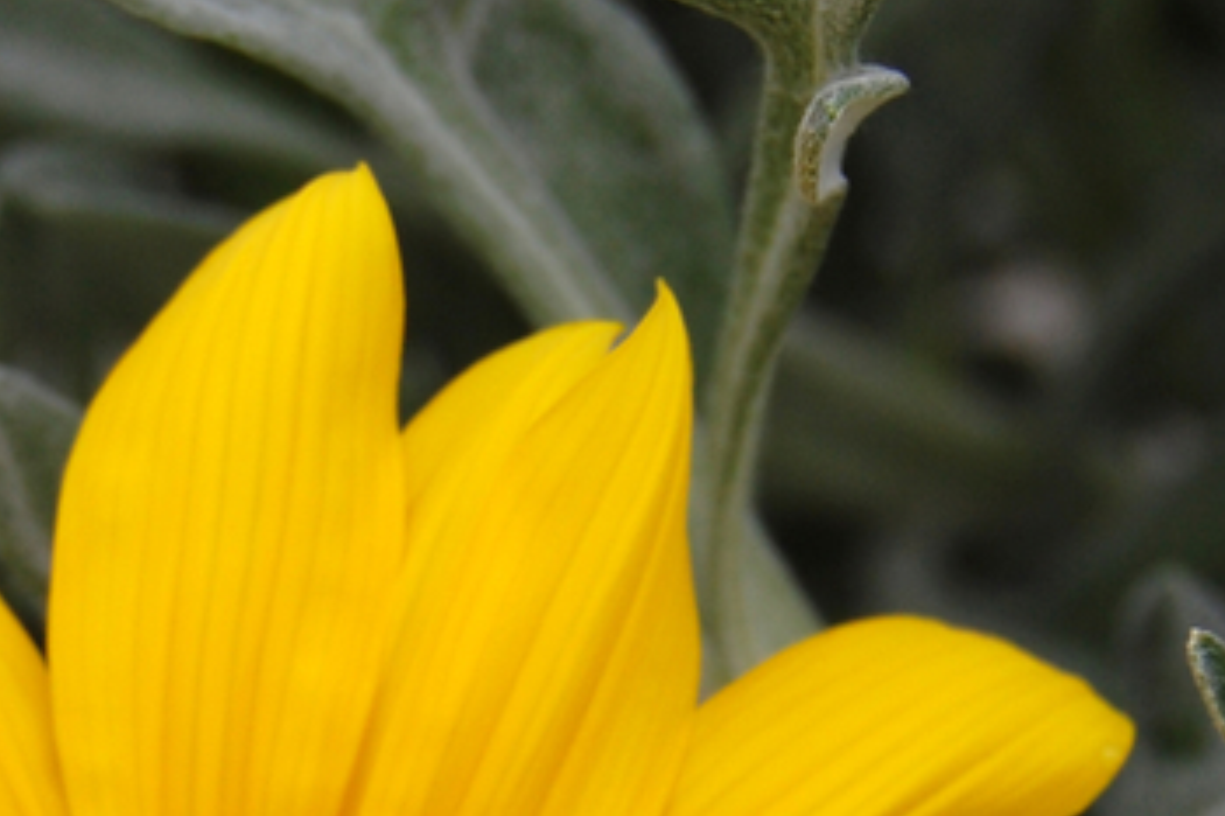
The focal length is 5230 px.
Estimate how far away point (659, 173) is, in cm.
23.0
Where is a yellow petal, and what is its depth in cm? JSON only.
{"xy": [229, 590], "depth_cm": 20.4}
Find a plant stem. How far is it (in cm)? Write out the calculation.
Location: (743, 390)
Edges: (726, 677), (771, 64)
Apparent size = √((771 - 726)² + (677 - 64)²) = 615 px
Physical size ≈ 2.5 cm
Distance = focal length · physical size / apparent size = 5230 · 2.5 / 615 = 21.3 cm
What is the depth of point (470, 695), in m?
0.204
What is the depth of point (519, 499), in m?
0.201
